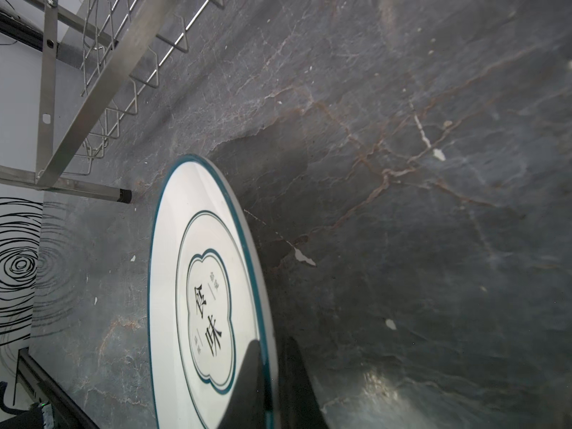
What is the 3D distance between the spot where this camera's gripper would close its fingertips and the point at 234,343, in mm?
56

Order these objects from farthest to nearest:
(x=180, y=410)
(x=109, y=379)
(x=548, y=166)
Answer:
(x=109, y=379), (x=180, y=410), (x=548, y=166)

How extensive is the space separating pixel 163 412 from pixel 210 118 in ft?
0.762

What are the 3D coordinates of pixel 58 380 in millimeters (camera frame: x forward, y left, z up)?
(371, 377, -257)

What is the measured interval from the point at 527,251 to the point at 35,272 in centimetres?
85.5

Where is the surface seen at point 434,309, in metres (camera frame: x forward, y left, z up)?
(0.110, -0.065, -0.039)

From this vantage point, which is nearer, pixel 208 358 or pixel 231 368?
pixel 231 368

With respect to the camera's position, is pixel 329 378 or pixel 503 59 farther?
pixel 329 378

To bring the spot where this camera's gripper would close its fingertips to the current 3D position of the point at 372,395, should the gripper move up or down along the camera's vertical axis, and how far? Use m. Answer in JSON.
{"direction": "down", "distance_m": 0.033}

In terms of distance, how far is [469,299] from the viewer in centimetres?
10.5

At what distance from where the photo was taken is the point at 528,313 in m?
0.095

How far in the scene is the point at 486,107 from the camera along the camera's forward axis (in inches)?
4.21

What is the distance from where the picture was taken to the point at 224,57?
0.673 ft

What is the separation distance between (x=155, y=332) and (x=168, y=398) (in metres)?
0.049

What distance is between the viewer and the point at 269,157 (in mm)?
168

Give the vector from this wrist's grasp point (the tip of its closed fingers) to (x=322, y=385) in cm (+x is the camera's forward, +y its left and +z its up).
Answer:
(4.0, -2.7, -3.8)

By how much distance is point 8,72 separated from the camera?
54.8 centimetres

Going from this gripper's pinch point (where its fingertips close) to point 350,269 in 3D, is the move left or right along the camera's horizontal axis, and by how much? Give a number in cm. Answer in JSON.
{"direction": "right", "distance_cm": 4.1}

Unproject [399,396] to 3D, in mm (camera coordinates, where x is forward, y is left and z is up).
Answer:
(115, -52, -79)

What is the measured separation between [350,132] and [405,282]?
7.9cm

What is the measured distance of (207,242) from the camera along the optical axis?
0.532 ft

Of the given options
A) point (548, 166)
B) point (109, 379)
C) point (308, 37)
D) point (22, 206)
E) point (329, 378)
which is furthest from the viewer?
point (22, 206)

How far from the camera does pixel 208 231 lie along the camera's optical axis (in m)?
0.160

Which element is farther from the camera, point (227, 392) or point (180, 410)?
point (180, 410)

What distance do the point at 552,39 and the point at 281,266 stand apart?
15.2 centimetres

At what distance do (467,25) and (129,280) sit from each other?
339 mm

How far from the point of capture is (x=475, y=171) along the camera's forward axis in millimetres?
107
